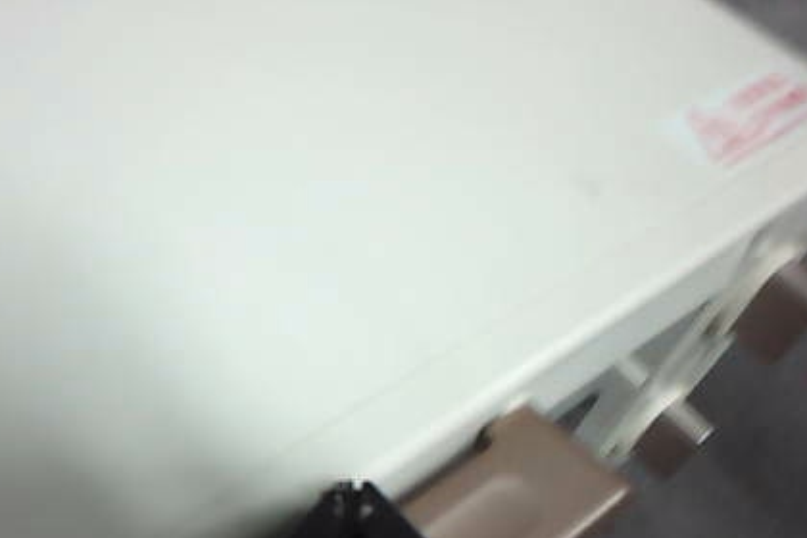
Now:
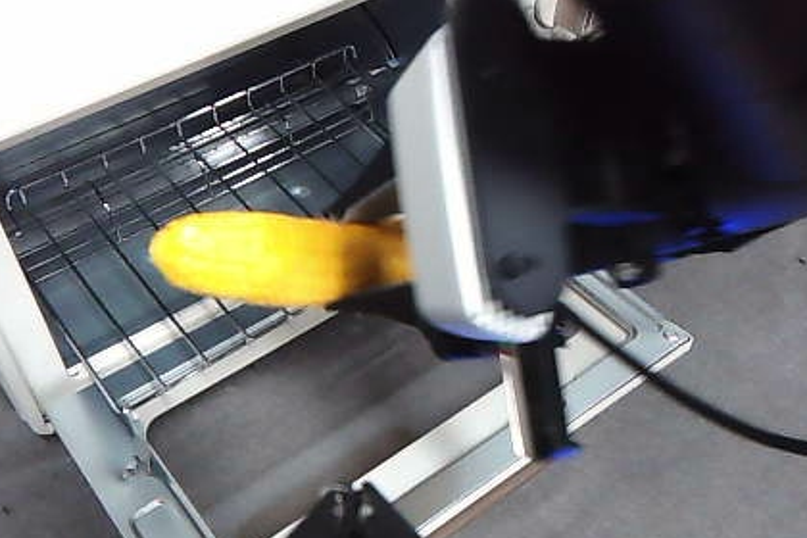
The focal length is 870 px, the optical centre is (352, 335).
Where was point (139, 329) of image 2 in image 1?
out of view
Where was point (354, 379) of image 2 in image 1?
out of view
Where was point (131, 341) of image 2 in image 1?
out of view
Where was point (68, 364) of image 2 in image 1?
out of view
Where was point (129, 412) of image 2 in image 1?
out of view
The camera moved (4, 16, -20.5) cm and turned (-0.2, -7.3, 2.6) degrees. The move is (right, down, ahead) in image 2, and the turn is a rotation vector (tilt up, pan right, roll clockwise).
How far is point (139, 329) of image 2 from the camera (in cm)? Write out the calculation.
In image 1: out of view, so can't triangulate
Estimated depth ≈ 44.7 cm
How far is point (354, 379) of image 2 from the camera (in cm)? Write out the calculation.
In image 1: out of view, so can't triangulate
Estimated depth ≈ 49.0 cm
